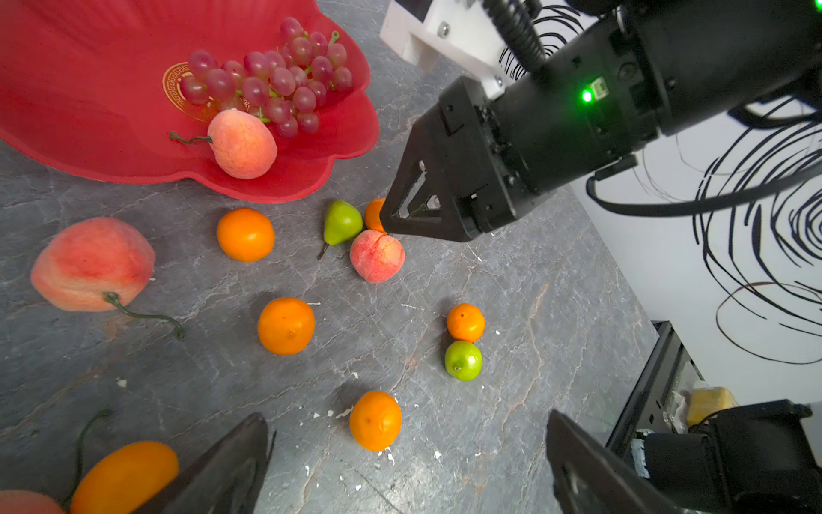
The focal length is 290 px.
In this photo, the way the pale peach at pixel (243,144) must go, left or right, to reach the big peach at pixel (93,265) is left.
toward the big peach at pixel (93,265), the camera-relative depth direction for the round green fruit at pixel (463,360): closer
The vertical direction in the picture that takes the big peach at pixel (93,265) to the pale peach at pixel (243,144) is up.
In this shot, the vertical image direction of the round green fruit at pixel (463,360) with respect to the big peach at pixel (93,265) is down.
